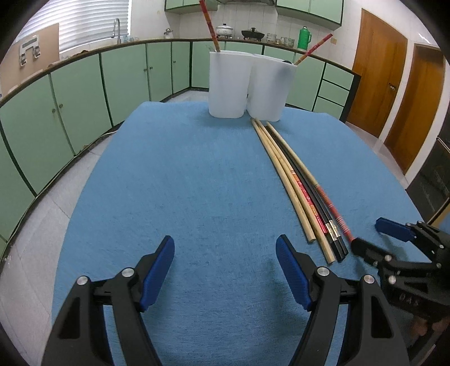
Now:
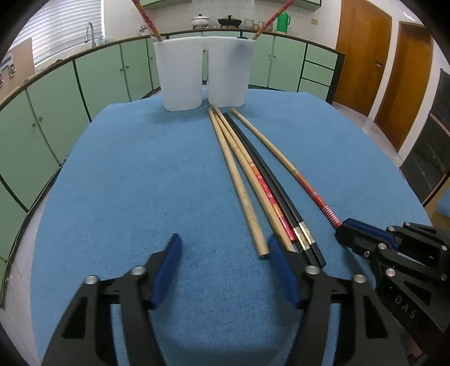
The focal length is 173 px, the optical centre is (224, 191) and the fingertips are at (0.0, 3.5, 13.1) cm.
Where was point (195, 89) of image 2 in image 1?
[240, 101]
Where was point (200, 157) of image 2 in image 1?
[242, 163]
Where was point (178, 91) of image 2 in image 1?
[225, 101]
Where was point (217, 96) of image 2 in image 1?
[257, 109]
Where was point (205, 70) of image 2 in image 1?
[250, 85]
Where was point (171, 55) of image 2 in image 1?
[225, 67]
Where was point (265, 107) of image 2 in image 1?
[296, 125]
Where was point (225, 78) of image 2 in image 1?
[267, 95]
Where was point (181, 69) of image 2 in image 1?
[232, 81]
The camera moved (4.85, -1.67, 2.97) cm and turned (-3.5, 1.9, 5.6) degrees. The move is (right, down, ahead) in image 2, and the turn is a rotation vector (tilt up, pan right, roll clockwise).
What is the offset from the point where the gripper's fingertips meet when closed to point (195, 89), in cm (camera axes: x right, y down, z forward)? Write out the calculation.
Same point in image 1: (240, 101)
Lens distortion: too large to triangulate
Depth ≈ 23.4 cm
Right of the camera ≈ -4.6 cm
Down from the camera ≈ -15.9 cm
Offset = (right, down, depth) − fingertips = (-4.6, -15.9, 23.4) − (0.0, 3.5, 13.1) = (-4.6, -19.4, 10.3) cm
Would closing now pinch that exact spot? no
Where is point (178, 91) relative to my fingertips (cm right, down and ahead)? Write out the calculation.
Same point in image 1: (225, 101)
Lens distortion: too large to triangulate
Depth ≈ 22.8 cm
Right of the camera ≈ -7.1 cm
Down from the camera ≈ -15.3 cm
Offset = (right, down, depth) − fingertips = (-7.1, -15.3, 22.8) − (0.0, 3.5, 13.1) = (-7.1, -18.8, 9.7) cm
Would closing now pinch that exact spot? no
